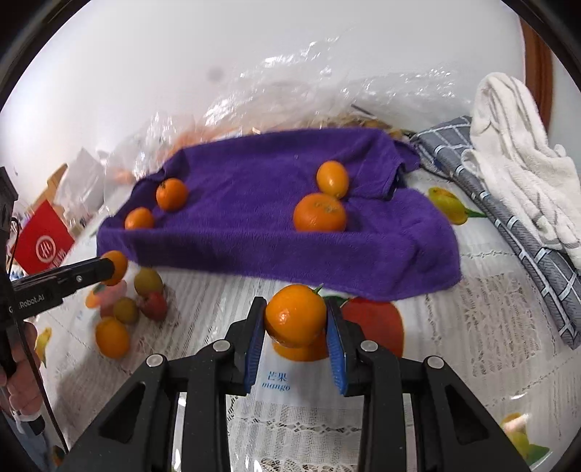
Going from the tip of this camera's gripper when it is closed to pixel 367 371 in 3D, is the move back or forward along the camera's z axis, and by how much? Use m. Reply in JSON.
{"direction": "back", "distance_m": 0.060}

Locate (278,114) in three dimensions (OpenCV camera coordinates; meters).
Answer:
(-0.027, -0.206, 0.305)

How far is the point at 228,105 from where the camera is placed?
32.7 cm

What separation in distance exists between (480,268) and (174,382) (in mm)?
212

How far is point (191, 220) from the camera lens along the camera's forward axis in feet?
0.744

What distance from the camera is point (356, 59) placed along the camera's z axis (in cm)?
23.6

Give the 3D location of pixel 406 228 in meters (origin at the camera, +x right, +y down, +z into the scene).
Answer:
(0.071, -0.012, 0.131)

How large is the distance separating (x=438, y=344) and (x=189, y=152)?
40.5 centimetres

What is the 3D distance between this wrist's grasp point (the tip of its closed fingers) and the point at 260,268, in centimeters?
4.6

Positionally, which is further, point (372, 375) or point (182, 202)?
point (182, 202)

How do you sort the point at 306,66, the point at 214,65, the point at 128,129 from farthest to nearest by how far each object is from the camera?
the point at 128,129 > the point at 214,65 > the point at 306,66

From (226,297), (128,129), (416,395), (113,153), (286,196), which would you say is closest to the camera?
(416,395)

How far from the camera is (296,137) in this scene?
0.922 ft

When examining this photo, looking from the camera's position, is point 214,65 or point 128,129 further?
point 128,129

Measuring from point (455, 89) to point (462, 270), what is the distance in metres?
0.276

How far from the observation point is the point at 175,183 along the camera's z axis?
233mm

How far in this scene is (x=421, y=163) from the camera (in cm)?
24.8

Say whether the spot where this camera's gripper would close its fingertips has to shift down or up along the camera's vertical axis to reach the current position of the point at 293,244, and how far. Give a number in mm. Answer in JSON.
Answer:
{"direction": "up", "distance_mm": 38}

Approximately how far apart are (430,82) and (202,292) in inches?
14.31

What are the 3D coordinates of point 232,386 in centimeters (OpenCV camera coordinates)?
(-2.2, 4.9, 6.5)

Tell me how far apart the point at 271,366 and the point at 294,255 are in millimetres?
72

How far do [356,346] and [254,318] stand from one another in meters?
0.046

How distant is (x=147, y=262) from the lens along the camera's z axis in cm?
19.0

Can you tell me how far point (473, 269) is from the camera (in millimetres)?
137

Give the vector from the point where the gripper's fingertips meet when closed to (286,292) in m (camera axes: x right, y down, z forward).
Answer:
(-0.005, -0.014, -0.021)

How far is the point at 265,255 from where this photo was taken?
0.152 m

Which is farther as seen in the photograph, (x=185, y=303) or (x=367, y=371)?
(x=185, y=303)
